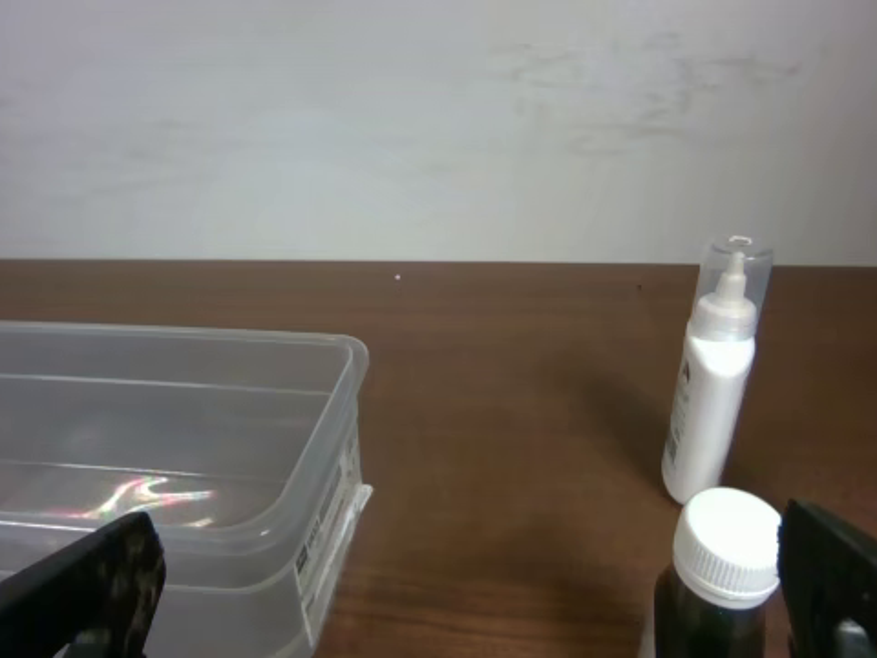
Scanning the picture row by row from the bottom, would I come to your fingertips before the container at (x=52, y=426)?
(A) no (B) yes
B
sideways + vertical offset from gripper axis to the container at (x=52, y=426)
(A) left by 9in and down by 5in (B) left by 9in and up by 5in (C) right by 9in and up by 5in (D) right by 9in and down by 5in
A
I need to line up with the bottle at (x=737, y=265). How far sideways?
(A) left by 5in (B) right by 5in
B
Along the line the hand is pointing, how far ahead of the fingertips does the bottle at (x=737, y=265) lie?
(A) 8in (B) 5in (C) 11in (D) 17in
A
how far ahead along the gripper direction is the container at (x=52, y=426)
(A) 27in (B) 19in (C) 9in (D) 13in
C
